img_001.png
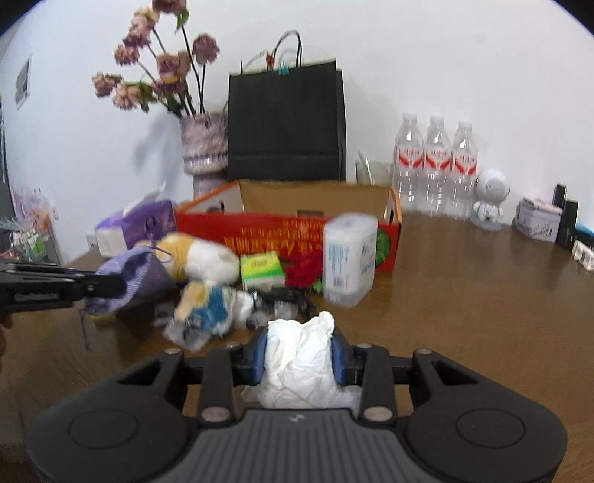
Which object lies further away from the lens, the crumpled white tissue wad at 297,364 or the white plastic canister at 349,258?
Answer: white plastic canister
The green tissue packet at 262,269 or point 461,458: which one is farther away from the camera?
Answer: green tissue packet at 262,269
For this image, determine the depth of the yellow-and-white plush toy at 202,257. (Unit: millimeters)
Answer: 309
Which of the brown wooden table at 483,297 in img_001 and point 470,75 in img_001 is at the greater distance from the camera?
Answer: point 470,75 in img_001
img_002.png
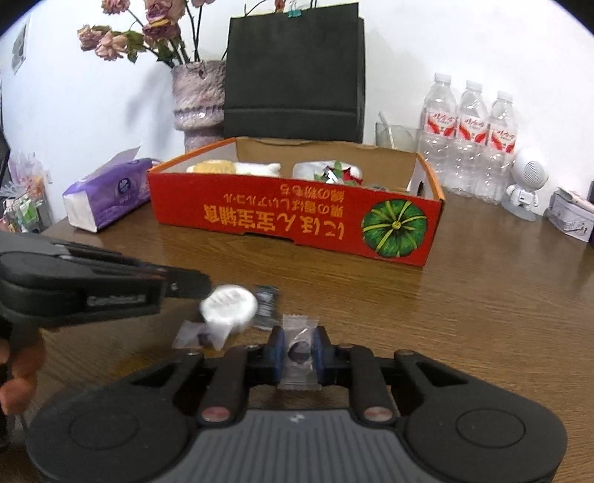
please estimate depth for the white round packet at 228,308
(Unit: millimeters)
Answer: 184
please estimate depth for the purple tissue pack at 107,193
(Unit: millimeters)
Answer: 311
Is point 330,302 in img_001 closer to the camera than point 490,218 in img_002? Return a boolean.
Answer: true
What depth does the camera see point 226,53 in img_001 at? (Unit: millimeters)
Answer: 553
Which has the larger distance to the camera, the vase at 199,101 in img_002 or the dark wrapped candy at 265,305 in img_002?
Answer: vase
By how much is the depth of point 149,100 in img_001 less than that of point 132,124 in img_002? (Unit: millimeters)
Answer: 167
